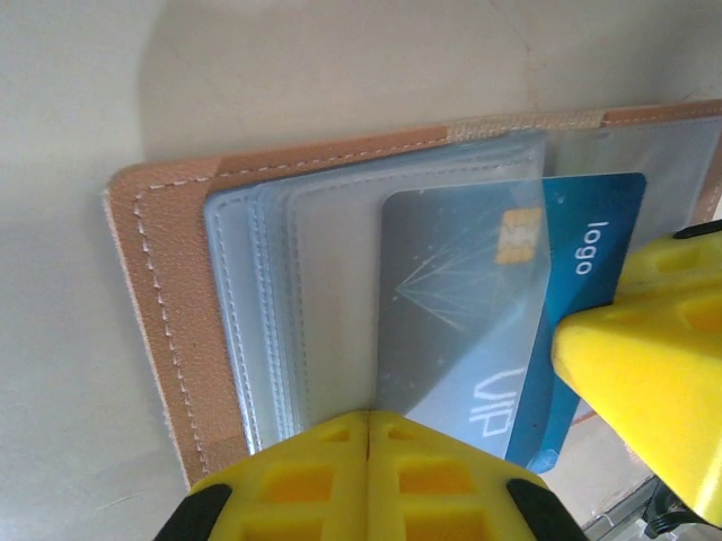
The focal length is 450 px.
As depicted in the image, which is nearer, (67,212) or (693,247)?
(67,212)

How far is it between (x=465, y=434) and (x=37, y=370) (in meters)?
0.09

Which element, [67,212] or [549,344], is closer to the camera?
[67,212]

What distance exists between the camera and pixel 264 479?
6.6cm

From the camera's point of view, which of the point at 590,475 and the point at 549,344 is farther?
the point at 590,475

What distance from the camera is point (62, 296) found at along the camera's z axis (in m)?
0.07

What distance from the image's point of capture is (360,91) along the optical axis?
2.97 inches

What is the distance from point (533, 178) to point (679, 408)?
4.8 cm

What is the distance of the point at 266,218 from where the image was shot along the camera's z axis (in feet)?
0.22

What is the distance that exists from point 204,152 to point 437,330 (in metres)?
0.05

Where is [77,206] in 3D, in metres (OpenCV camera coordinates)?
(-0.040, -0.009, 0.062)

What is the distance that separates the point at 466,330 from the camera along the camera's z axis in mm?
94

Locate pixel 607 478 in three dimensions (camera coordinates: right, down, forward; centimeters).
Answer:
(12.9, 10.9, 23.0)

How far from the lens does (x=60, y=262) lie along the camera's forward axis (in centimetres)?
6.3

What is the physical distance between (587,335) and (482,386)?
2.7 cm

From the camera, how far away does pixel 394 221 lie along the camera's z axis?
0.07 metres

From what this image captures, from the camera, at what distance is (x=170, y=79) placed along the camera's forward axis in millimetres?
61
